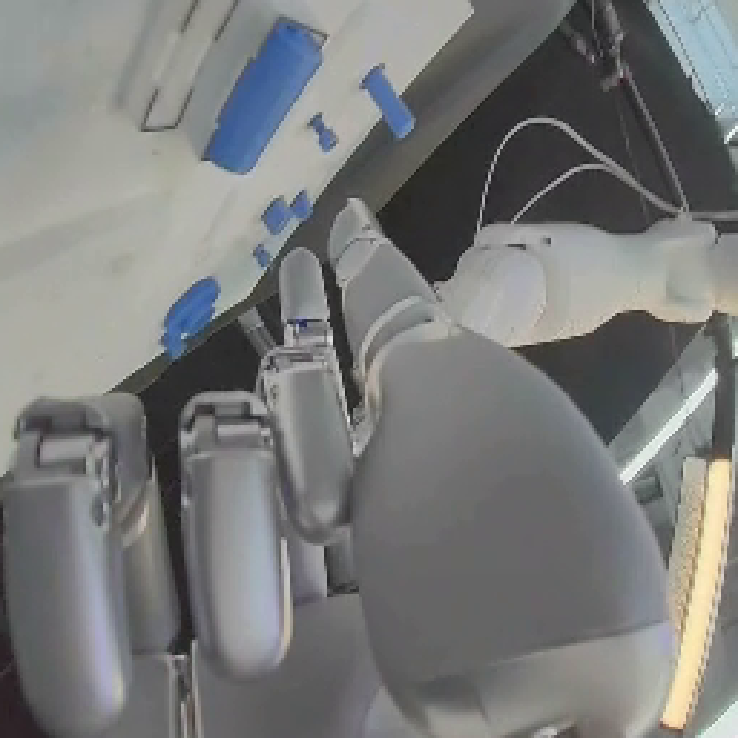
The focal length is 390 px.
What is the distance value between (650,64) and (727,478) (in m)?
1.142

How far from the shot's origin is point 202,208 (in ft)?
0.759

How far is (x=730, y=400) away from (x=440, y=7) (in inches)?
25.02

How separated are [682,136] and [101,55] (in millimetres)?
1517

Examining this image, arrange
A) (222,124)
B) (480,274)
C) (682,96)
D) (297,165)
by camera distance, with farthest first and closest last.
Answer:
(682,96)
(480,274)
(297,165)
(222,124)

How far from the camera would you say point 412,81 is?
329 millimetres

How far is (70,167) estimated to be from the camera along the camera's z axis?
0.119 m

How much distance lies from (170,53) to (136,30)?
0.049ft

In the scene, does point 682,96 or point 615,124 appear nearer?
point 615,124

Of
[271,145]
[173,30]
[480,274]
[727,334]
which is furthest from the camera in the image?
[727,334]

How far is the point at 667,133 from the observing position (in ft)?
3.124

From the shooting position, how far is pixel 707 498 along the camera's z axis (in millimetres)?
453

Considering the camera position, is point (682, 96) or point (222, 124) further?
point (682, 96)

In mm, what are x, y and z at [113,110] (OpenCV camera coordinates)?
(-96, -76, 116)

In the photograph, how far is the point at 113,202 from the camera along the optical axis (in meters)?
0.156

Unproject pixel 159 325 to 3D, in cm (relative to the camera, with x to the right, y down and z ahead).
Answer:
(-19.2, -3.1, 32.9)

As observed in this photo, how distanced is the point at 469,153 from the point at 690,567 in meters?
0.713

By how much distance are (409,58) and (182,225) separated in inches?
8.02

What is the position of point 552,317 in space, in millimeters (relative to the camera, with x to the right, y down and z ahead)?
(202, -45, 400)

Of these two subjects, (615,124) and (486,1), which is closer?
(486,1)

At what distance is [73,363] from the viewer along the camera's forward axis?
0.232 m

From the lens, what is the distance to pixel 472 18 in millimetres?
295

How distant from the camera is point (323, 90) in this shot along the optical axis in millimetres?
224
